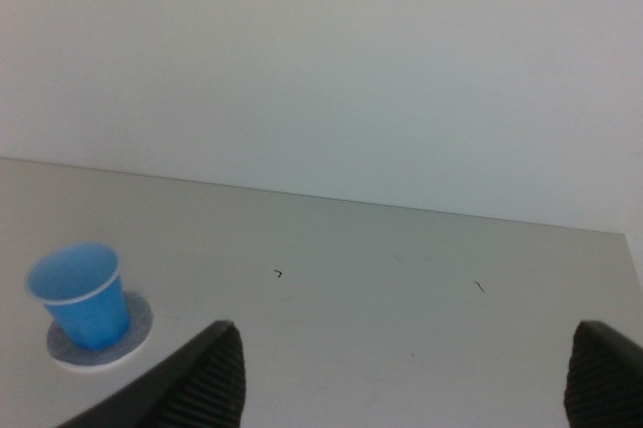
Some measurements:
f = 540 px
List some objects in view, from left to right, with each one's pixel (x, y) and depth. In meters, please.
- gray round coaster: [62, 350]; 0.457 m
- blue plastic cup: [79, 284]; 0.448 m

